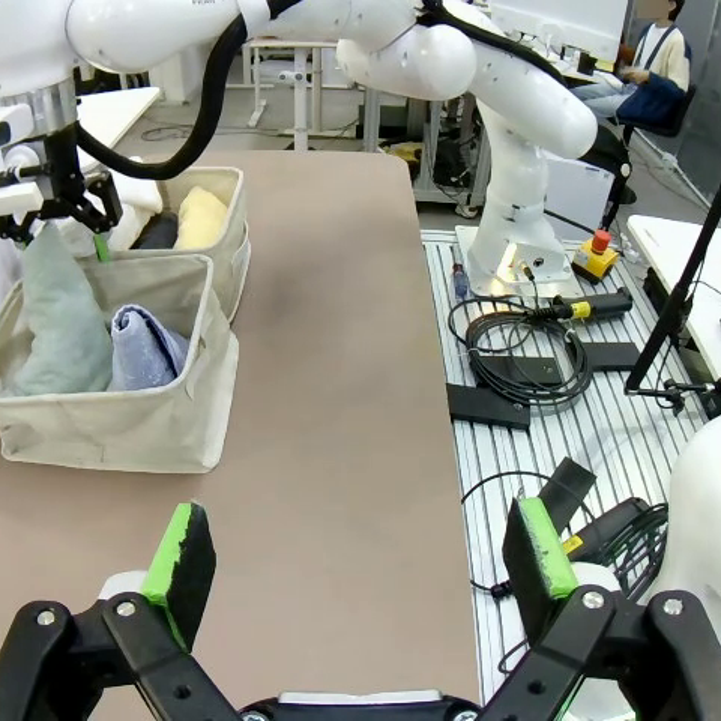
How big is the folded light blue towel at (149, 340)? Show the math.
Physical size ~ 7.0 cm
Endpoints: (148, 387), (150, 312)
Size in pixels = sqrt((150 - 148)**2 + (387 - 312)**2) = 75 px
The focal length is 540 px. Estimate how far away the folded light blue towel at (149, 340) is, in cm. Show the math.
Depth = focal length * physical size / size in pixels = 540 * 7.0 / 75 = 50.4 cm
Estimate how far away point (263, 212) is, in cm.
93.7
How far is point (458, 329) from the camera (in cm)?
96.3
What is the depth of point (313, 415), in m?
0.636
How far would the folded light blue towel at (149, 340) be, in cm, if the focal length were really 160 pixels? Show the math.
Depth = focal length * physical size / size in pixels = 160 * 7.0 / 75 = 14.9 cm
